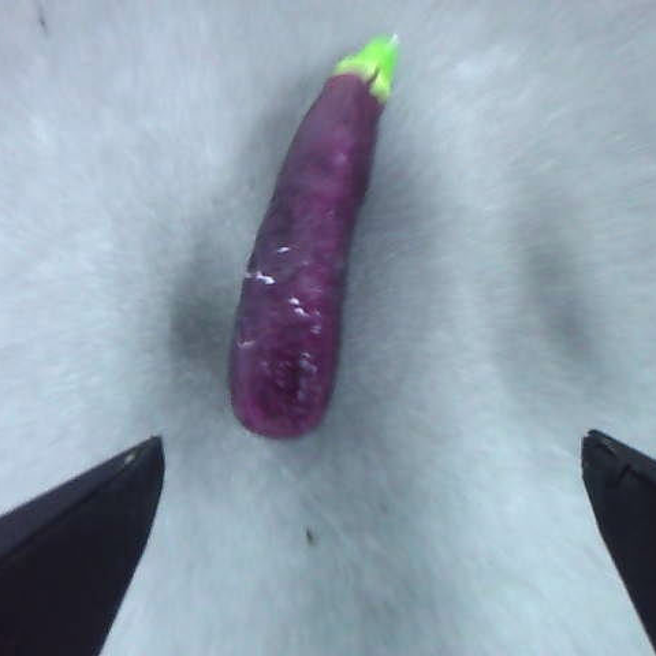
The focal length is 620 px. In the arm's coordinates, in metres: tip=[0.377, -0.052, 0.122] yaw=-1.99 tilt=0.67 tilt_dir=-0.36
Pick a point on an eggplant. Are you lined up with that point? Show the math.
Eggplant: pixel (304, 267)
Where the gripper would land, going straight down: (391, 486)
Offset right in the image ~ -0.027 m
Offset up in the image ~ 0.073 m
Image right, in the arm's axes = (cos(yaw), sin(yaw)) = (cos(-1.99), sin(-1.99)) = (-0.407, -0.913)
Image up, in the arm's axes = (-sin(yaw), cos(yaw)) = (0.913, -0.407)
Move = offset right * image right + offset up * image up = -0.027 * (-0.407, -0.913) + 0.073 * (0.913, -0.407) = (0.078, -0.005) m
Target = tip + move = (0.377, -0.052) + (0.078, -0.005) = (0.455, -0.057) m
Length of the move = sqrt(0.078**2 + (-0.005)**2) = 0.078 m
Lined up (within 0.02 m)? 0.078 >= 0.02, so no
